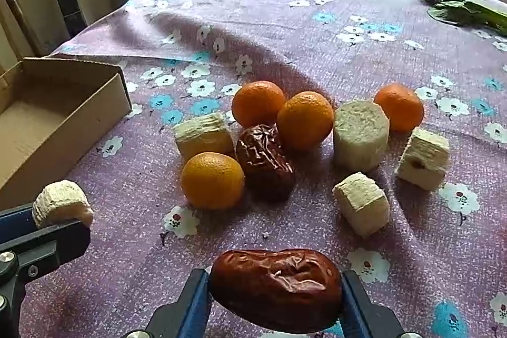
If the camera pans left, does the box near (22, 135) leave the frame earlier or later than whatever is at the centre right now? Later.
To place a cup beside the wrinkled red date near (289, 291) on the side away from the orange near (212, 178), should it go right or left of the wrinkled red date in the image? Right.
Were both items moved onto the same ray from the camera without changing their distances, which would be the occluder, the wrinkled red date or the orange near (212, 178)? The wrinkled red date.
If a sensor reports each object's distance from the lens in meters, which reading would be higher, the wrinkled red date or the orange near (212, 178)? The orange.
Someone meant to say 'the left one' of the orange near (212, 178) and the wrinkled red date, as the camera sees them, but said 'the right one' by mistake. Which did they intend, the wrinkled red date or the orange near (212, 178)? The orange.
In a Cartesian frame with y pointing up over the image, would subtracting the y of the wrinkled red date from the y of the orange near (212, 178) give a negative or positive number? Positive.
